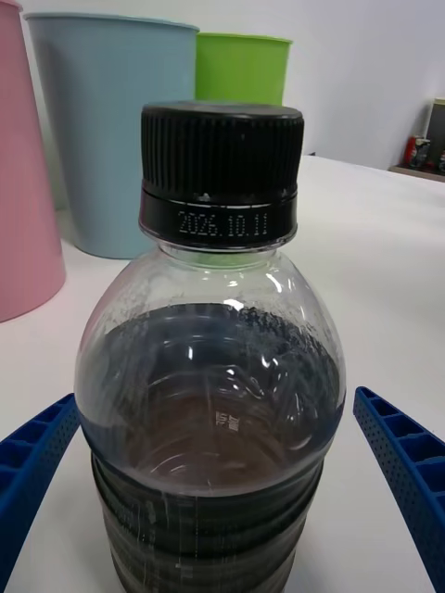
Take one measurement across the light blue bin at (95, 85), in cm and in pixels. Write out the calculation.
True span ~ 22.8 cm
Opposite edges: (97, 255), (112, 16)
Apparent span = sqrt((112 - 97)**2 + (255 - 16)**2) = 239 px
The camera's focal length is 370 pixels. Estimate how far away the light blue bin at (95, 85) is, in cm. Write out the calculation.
Distance = focal length * true span / apparent span = 370 * 22.8 / 239 = 35.3 cm
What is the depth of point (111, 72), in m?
0.316
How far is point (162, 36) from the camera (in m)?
0.316
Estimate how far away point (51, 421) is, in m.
0.127
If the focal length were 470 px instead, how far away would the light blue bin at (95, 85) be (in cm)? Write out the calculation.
Distance = focal length * true span / apparent span = 470 * 22.8 / 239 = 44.8 cm
